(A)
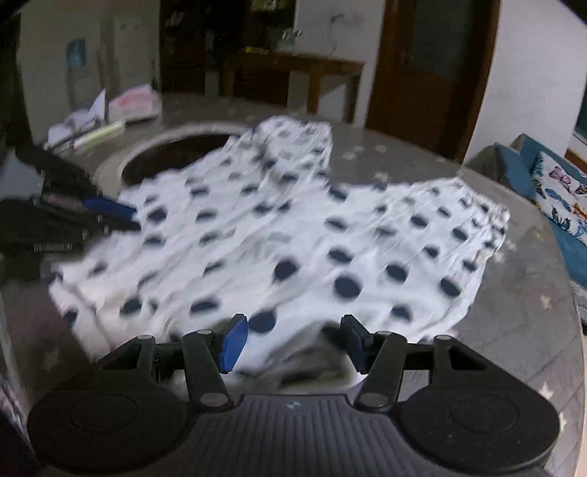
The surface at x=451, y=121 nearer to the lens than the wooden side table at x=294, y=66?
no
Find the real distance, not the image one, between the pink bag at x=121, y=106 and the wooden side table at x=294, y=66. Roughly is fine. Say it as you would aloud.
one hundred twenty-five centimetres
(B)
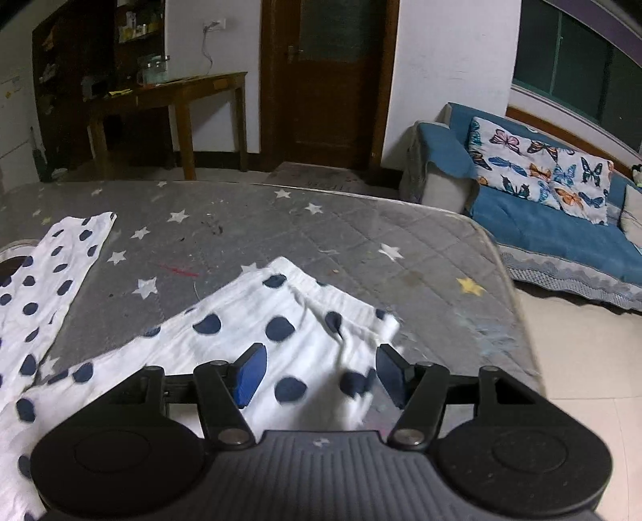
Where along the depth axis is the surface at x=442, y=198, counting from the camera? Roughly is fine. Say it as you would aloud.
one hundred eight centimetres
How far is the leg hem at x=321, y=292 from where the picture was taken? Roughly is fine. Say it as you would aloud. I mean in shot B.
twenty-three centimetres
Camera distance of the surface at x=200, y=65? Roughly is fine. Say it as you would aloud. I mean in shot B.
one hundred sixty-two centimetres
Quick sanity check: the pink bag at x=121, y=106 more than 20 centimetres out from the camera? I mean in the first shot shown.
yes
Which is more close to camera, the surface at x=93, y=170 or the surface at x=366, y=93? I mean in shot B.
the surface at x=366, y=93
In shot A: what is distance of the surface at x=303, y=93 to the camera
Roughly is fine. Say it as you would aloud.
two hundred nineteen centimetres
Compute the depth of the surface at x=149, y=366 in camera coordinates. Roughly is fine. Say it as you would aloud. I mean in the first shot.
seven centimetres
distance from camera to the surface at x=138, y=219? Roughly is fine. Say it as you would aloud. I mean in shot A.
twenty-three centimetres
